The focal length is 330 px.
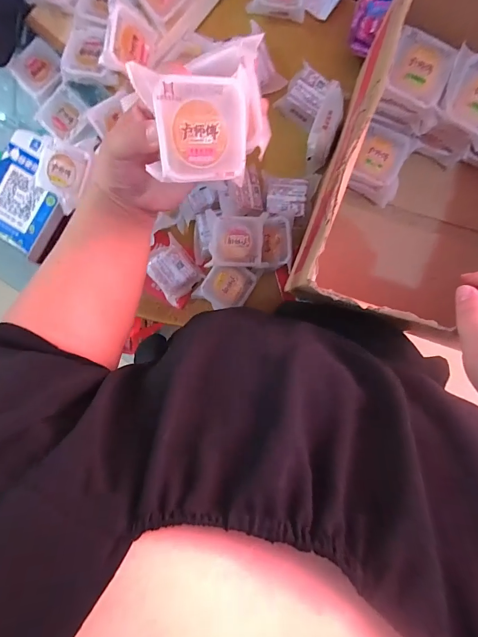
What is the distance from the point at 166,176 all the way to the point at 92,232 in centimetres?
11.5

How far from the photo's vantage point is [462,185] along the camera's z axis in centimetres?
48.7

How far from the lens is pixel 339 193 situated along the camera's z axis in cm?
28.3

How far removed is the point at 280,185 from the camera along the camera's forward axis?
0.475 meters

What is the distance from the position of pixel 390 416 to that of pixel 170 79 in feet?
0.857

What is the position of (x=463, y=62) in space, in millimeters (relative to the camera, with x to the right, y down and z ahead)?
(245, -280, 355)

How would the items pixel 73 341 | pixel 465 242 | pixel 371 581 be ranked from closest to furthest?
pixel 371 581
pixel 73 341
pixel 465 242

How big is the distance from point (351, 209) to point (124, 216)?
0.330 metres

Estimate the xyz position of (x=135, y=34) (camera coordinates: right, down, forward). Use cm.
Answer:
(-13.7, -37.5, 42.9)

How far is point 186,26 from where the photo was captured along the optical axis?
47.6cm

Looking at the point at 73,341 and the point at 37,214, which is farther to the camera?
the point at 37,214

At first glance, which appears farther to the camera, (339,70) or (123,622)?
(339,70)

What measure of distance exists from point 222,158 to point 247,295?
0.248 m

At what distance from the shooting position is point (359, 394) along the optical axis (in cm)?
20.6

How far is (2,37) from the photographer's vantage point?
0.479m

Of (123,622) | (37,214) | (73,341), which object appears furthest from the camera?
(37,214)

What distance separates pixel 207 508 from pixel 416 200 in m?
0.546

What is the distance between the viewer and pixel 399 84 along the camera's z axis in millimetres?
367

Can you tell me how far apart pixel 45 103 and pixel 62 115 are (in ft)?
0.093

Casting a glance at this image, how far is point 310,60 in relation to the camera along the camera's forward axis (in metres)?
0.485

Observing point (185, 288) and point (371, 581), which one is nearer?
point (371, 581)

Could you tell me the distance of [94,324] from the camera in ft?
1.028

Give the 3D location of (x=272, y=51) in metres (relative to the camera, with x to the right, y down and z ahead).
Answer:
(0.050, -0.400, 0.486)
